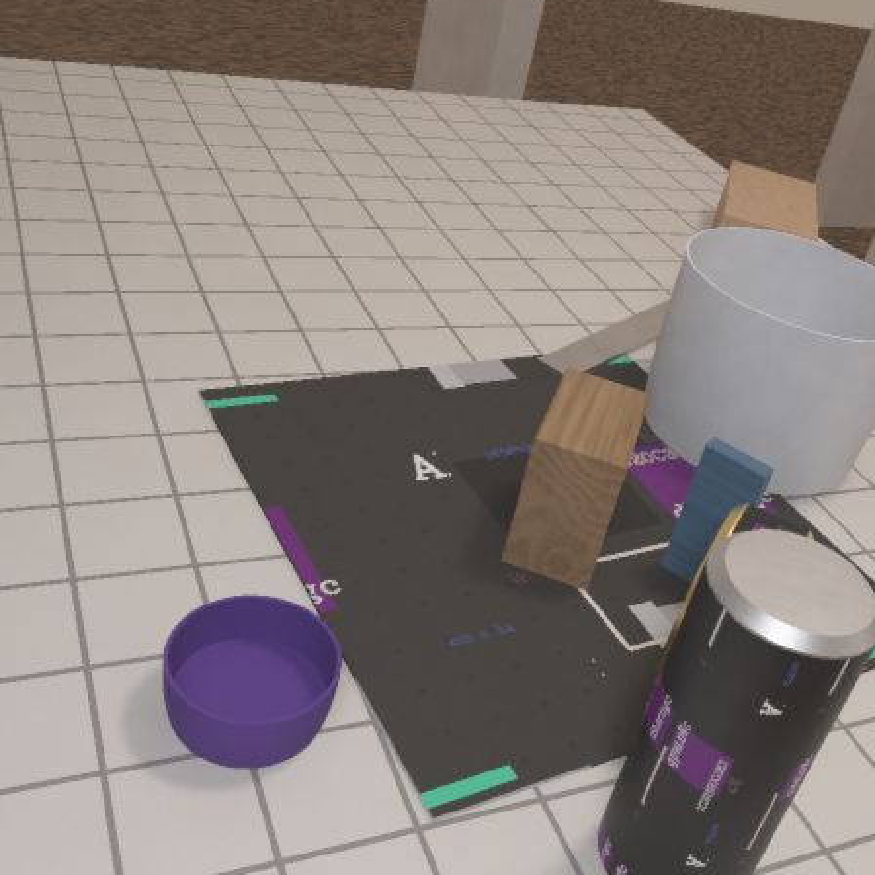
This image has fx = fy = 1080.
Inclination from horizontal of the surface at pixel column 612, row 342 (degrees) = 1
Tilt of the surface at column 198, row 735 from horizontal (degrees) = 84
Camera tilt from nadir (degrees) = 56
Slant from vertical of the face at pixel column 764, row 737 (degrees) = 0
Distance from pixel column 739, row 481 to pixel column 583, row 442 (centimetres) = 7.3
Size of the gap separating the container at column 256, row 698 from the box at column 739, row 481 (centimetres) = 17.9
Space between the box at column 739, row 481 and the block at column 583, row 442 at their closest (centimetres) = 3.0
